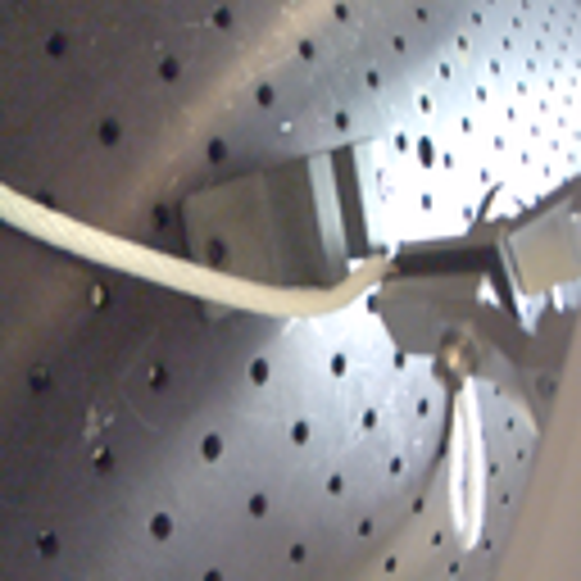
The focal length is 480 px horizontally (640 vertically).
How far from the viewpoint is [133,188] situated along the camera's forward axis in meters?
0.13

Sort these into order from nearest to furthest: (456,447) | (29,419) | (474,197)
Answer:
(29,419) → (456,447) → (474,197)

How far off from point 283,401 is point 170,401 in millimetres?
40

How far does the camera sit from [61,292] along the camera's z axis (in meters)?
0.11

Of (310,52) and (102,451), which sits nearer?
(102,451)

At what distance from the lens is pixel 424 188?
201 millimetres

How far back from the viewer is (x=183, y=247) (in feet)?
0.45

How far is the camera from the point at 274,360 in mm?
155

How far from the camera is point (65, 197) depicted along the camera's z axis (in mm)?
114

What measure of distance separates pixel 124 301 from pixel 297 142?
7.1cm

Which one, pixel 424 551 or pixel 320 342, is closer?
pixel 320 342

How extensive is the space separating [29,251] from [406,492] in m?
0.16

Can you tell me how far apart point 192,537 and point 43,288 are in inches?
2.81

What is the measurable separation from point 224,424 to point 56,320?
0.06 m

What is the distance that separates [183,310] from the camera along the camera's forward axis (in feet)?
0.45

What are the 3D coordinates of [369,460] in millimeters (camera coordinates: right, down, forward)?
(30, 49, 183)

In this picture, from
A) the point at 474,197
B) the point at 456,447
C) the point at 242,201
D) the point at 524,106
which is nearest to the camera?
the point at 242,201

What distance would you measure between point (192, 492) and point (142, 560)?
22 mm

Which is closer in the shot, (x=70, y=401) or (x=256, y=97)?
(x=70, y=401)

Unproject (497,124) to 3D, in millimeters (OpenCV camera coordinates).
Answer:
(112, -71, 243)

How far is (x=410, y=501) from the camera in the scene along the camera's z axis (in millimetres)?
199

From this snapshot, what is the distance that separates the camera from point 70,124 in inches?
4.50

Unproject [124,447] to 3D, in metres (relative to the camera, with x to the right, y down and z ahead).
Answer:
(-0.047, 0.032, 0.125)
